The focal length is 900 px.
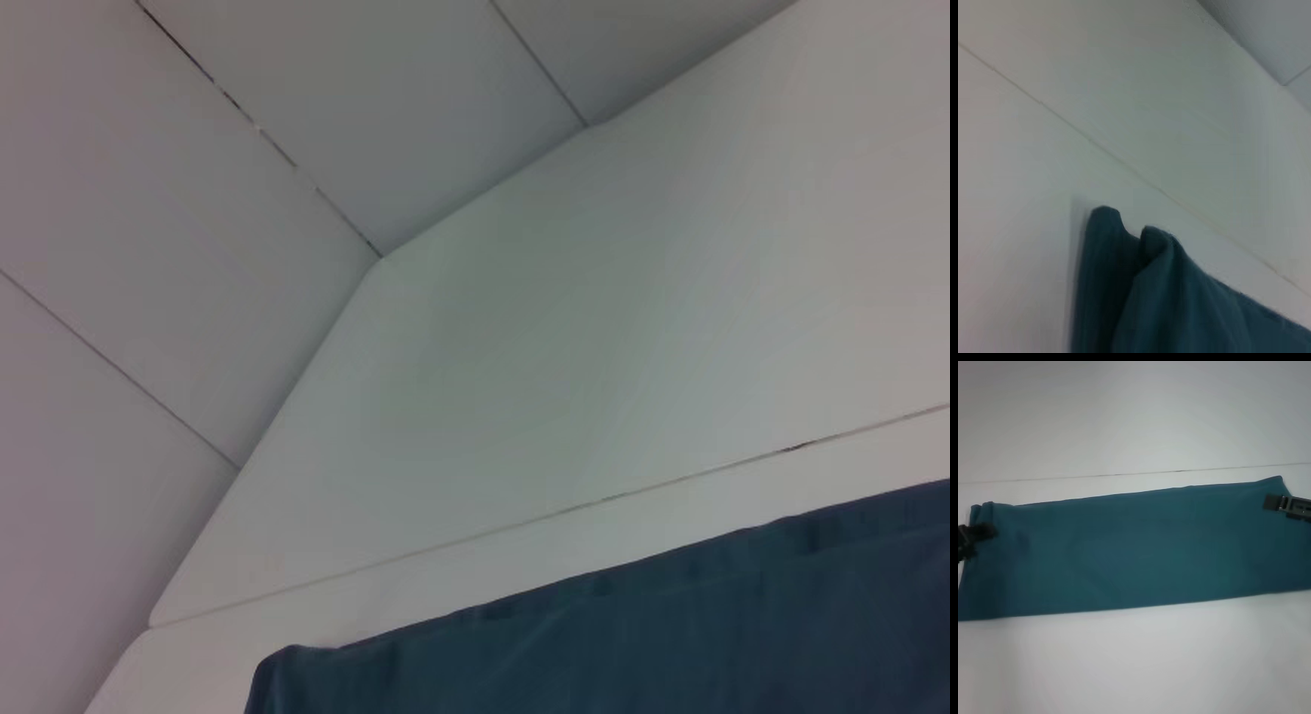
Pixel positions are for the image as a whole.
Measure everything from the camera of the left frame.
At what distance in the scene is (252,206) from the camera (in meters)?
1.127

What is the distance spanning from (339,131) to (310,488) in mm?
508

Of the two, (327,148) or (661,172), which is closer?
(661,172)

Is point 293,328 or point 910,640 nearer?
point 910,640

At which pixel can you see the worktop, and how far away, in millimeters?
(593,328), 650 millimeters

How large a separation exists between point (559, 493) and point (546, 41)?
1.945 feet

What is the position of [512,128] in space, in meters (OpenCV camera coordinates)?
(0.034, -0.270, 1.046)

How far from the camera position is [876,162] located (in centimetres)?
54.7

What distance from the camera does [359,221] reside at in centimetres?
123.6

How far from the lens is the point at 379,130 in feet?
3.635

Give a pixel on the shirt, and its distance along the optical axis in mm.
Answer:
[624,648], 406 mm

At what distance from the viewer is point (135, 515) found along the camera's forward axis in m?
0.935

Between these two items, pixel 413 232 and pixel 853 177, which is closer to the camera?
pixel 853 177

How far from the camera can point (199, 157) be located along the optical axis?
1.084 m

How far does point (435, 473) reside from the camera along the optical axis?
663 millimetres

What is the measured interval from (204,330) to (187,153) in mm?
215

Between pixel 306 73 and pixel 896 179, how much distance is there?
755 millimetres

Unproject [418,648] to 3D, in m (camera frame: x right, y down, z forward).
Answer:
(-0.037, 0.164, 0.517)

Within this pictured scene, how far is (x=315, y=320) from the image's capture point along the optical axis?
3.829 feet
